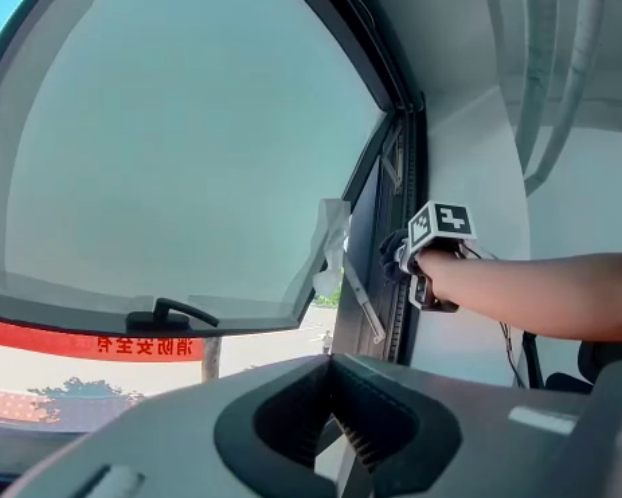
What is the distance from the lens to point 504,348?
29.1cm

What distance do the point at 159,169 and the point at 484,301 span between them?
1.632 feet

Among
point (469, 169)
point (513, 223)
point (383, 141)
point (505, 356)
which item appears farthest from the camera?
point (383, 141)

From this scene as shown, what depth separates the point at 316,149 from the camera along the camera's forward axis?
0.487 m

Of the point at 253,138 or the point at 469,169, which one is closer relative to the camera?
the point at 253,138

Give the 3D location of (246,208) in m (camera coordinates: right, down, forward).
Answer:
(-0.136, -0.085, 0.421)

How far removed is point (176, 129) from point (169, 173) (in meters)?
0.074

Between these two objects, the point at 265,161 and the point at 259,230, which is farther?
the point at 259,230

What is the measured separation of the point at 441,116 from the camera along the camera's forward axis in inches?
20.23

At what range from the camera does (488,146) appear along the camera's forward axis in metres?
0.403

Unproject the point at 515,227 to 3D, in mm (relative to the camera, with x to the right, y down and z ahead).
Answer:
(465, -56, 332)

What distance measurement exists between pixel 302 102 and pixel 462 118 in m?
0.488

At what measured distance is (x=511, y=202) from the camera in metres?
0.347

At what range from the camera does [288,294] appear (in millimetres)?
589

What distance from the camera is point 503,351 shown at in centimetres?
29.1

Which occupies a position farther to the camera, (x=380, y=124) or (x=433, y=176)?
(x=380, y=124)

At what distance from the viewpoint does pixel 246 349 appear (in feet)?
10.689

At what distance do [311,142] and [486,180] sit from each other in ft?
1.511

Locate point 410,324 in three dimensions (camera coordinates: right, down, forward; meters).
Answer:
(0.241, 0.185, 0.440)

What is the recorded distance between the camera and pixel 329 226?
1.844ft

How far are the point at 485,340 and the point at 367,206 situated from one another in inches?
19.13

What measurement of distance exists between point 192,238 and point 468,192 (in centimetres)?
64.1

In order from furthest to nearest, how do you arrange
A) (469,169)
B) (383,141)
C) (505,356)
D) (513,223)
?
(383,141), (469,169), (513,223), (505,356)
